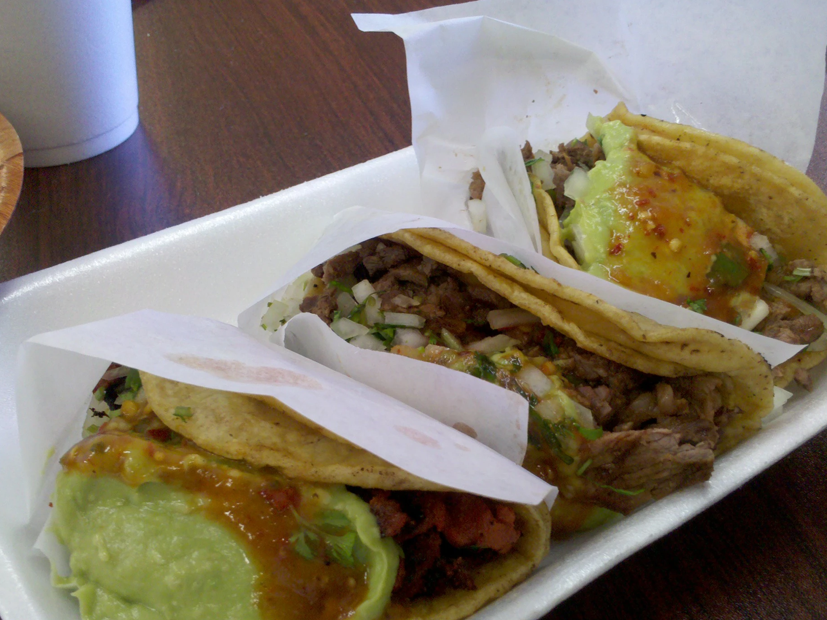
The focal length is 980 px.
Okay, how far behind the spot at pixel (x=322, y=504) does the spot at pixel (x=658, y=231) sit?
By about 2.5 inches.
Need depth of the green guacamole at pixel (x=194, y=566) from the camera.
Depth: 8.4 inches.
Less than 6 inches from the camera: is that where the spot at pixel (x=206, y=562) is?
No
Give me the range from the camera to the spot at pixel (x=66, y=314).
Close to 11.0 inches.
